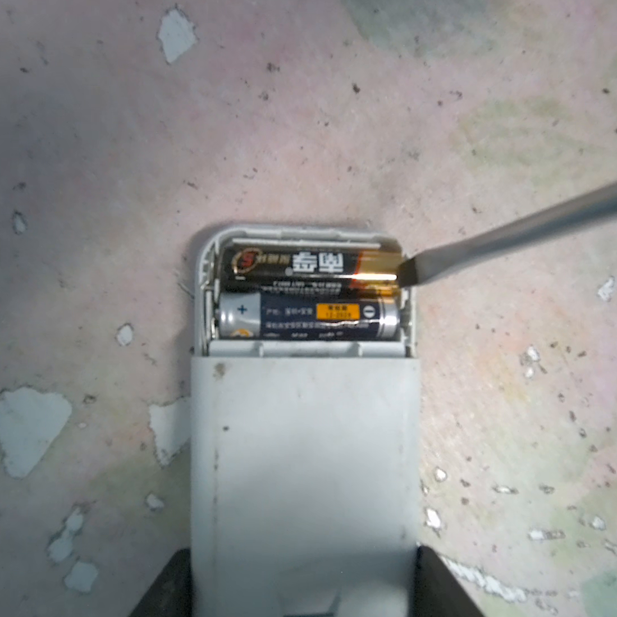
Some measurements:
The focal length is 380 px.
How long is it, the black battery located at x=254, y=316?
4.3 cm
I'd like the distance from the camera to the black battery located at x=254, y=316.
8.8 cm
